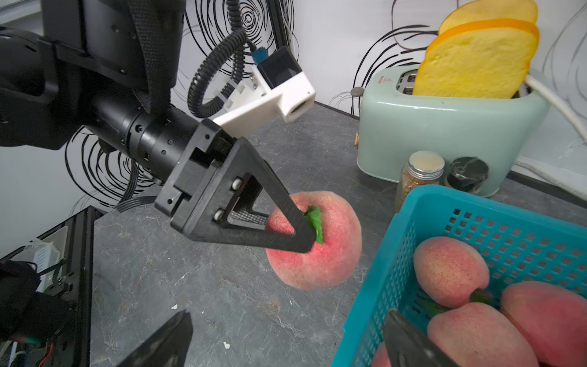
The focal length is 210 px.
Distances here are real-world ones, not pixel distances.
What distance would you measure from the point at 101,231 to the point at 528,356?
2.440 feet

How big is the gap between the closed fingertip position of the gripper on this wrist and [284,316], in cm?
24.4

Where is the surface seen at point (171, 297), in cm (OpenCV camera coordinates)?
(-20.2, 18.7, 35.8)

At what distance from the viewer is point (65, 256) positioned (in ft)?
1.542

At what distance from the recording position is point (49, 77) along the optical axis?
0.422ft

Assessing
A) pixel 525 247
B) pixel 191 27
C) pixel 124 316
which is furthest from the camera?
pixel 191 27

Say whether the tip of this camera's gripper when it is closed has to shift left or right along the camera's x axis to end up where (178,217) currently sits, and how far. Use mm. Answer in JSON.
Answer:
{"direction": "left", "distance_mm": 66}

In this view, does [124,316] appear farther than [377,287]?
Yes

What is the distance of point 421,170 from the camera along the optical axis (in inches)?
10.69

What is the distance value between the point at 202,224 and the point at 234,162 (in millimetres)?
40

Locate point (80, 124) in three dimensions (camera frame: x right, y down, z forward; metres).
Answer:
(-0.163, -0.042, 0.161)

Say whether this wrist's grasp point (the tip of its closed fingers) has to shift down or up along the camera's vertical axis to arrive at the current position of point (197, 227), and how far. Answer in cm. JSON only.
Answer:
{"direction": "up", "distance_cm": 2.6}

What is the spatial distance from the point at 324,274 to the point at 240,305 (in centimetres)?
24.1

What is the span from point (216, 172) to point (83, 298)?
0.484 meters

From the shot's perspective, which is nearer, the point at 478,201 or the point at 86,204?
the point at 478,201

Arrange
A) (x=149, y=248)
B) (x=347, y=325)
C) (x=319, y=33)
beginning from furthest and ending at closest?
1. (x=319, y=33)
2. (x=149, y=248)
3. (x=347, y=325)

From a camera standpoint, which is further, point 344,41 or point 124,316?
point 344,41

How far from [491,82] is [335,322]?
0.346m

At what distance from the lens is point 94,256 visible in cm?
45.8

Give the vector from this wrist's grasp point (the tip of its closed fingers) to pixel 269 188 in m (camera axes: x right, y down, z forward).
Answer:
(-0.012, -0.047, 0.035)

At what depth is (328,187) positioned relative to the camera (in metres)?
0.437

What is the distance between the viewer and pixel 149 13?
12.0 cm

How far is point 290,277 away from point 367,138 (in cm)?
29.3

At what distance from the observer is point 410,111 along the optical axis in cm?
29.6

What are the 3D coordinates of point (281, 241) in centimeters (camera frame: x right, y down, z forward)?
(-0.4, 3.7, 13.7)

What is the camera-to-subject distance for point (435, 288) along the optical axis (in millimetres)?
236

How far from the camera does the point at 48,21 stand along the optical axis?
0.120m
